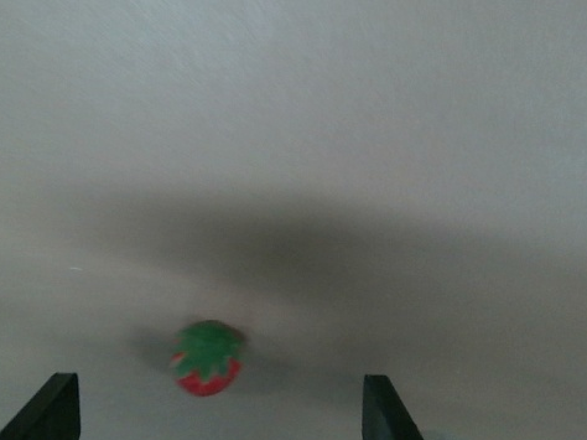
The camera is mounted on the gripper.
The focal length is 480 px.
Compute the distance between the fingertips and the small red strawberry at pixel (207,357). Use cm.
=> The small red strawberry at pixel (207,357) lies roughly 4 centimeters from the fingertips.
